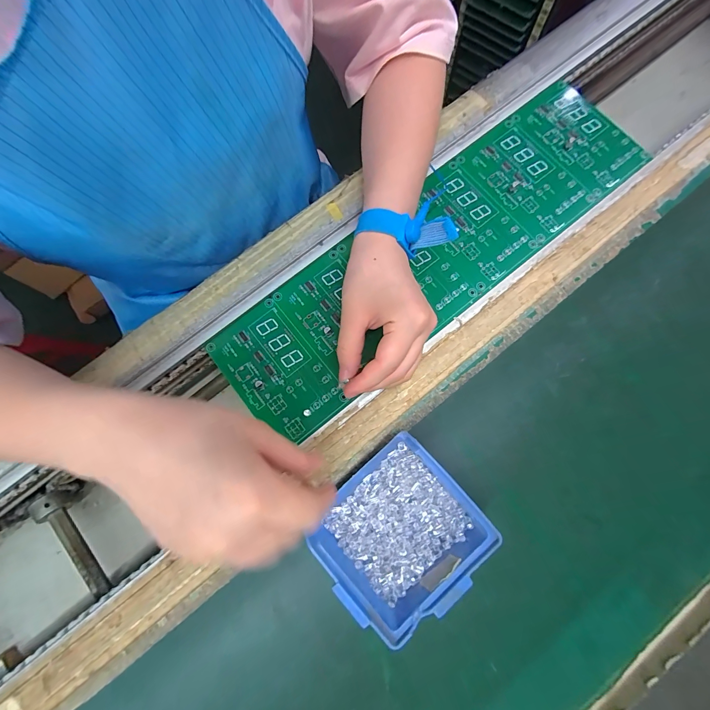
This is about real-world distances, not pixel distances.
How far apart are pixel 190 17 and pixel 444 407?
0.295 meters

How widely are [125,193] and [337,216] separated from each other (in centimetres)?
17.0

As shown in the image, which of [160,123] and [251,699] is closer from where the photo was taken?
[160,123]

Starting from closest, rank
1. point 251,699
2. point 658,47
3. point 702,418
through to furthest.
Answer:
1. point 251,699
2. point 702,418
3. point 658,47

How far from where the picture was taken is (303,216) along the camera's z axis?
0.315 metres

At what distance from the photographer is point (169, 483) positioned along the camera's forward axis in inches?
6.32

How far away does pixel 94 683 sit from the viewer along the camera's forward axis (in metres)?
0.244

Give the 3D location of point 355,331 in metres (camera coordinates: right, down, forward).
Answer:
(0.000, -0.018, 0.251)

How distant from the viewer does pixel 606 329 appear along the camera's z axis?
28.9 centimetres

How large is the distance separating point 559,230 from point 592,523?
26.2 cm

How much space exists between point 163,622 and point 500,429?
0.307m

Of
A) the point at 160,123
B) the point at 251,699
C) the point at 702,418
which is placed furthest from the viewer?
the point at 702,418

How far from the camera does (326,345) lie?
0.302m

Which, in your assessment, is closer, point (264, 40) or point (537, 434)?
point (264, 40)

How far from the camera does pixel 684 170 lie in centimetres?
32.3

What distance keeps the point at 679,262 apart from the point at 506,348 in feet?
0.628

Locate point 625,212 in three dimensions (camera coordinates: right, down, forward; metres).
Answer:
(0.260, -0.137, 0.316)

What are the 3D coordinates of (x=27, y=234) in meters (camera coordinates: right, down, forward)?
(-0.223, -0.082, 0.223)

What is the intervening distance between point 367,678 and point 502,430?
0.703 feet

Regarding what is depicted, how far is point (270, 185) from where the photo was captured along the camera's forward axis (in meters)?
0.288

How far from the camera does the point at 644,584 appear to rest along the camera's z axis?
9.92 inches

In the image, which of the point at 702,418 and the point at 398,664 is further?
the point at 702,418

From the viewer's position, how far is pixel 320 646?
0.821ft
